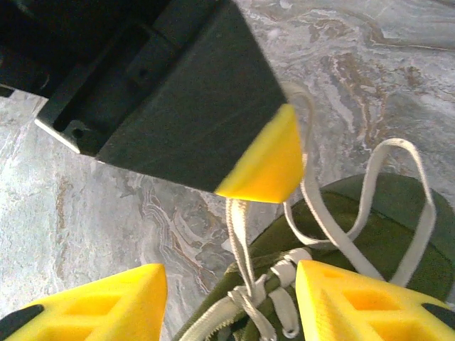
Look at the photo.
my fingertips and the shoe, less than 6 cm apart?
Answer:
Yes.
